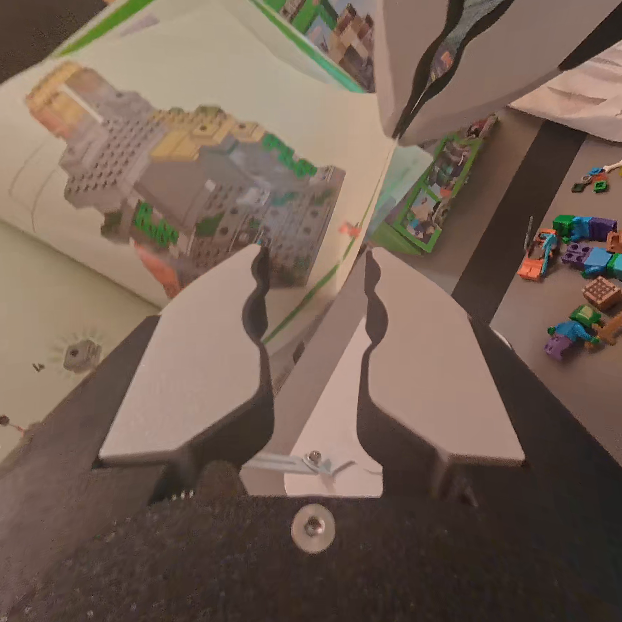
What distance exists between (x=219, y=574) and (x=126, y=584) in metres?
0.01

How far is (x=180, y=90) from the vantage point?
0.601 feet

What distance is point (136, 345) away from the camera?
85 mm

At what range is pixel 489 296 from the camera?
32.4cm

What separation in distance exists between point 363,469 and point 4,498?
31.4 centimetres

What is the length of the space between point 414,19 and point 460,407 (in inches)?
4.16

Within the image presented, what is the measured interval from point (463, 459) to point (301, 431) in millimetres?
367

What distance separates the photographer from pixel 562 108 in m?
0.32

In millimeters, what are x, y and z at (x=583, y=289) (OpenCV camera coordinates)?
(197, -17, 257)

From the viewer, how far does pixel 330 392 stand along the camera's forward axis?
40.2cm

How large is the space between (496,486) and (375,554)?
0.02 meters

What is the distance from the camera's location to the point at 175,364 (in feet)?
0.26

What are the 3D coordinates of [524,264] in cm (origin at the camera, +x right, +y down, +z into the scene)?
(18.2, -4.1, 30.2)

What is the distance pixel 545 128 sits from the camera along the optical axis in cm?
35.2

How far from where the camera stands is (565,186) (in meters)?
0.31

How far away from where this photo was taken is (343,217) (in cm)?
16.4

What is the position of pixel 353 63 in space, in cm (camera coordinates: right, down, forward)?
(3.8, -21.5, 29.5)
